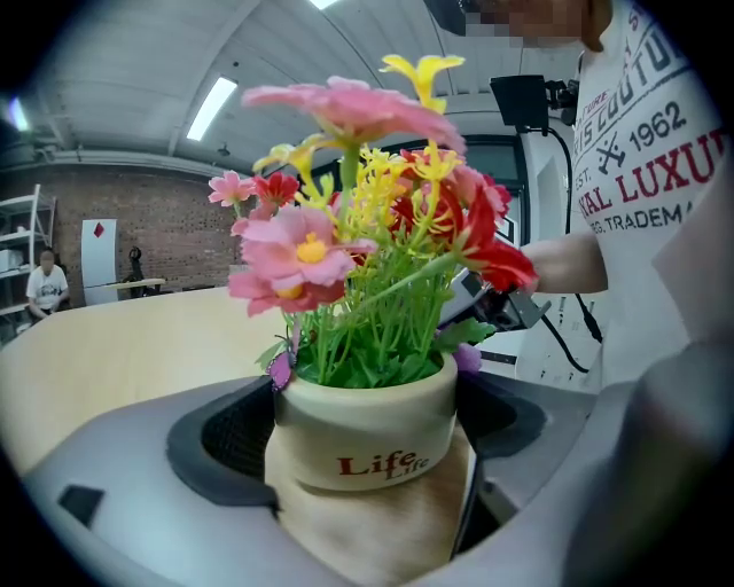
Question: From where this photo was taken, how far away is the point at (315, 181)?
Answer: 9.4 feet

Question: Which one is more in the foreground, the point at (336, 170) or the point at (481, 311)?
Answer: The point at (481, 311)

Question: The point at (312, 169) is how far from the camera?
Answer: 9.0 feet

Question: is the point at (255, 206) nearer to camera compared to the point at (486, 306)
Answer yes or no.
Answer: No

